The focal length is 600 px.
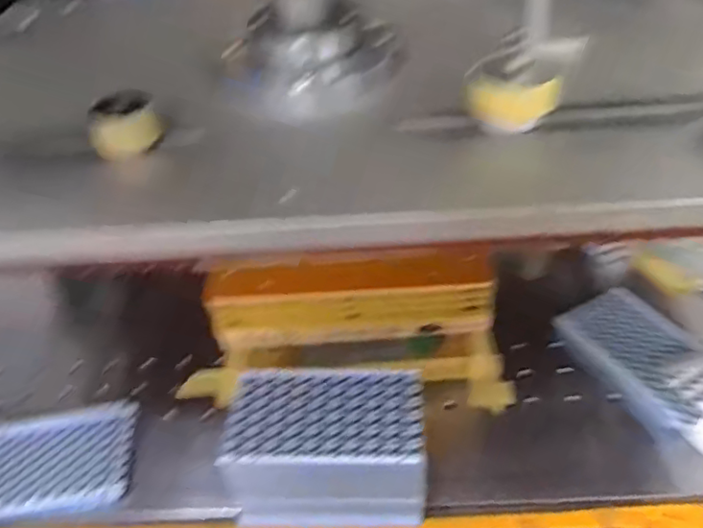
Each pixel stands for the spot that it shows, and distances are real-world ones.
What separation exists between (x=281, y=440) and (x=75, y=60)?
43.6cm

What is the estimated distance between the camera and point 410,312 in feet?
1.417

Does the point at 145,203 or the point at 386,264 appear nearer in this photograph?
the point at 145,203

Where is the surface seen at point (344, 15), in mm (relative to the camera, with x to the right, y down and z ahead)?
(-4, -170, 417)

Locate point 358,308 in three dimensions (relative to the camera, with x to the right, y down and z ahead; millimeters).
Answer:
(5, 32, 435)

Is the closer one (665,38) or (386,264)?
(386,264)

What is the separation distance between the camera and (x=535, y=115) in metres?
0.348

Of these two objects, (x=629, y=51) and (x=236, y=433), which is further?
(x=629, y=51)

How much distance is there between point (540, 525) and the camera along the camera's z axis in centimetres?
36.9

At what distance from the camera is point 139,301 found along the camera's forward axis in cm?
75.9

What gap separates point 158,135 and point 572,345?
0.334m

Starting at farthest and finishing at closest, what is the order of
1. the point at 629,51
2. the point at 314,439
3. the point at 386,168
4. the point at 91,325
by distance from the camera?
the point at 91,325, the point at 629,51, the point at 386,168, the point at 314,439

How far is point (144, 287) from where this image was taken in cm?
75.8

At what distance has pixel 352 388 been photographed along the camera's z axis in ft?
1.229

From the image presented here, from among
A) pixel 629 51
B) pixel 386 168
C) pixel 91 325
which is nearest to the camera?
pixel 386 168

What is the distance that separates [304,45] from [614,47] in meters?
0.247

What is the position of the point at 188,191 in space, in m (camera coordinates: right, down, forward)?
(-0.100, -0.044, 0.375)

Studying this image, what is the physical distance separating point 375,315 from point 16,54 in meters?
0.401

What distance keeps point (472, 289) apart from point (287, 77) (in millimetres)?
194

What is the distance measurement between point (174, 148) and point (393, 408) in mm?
208

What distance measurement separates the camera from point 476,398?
44.0 centimetres

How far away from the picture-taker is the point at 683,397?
410 mm

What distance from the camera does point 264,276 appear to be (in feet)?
1.379
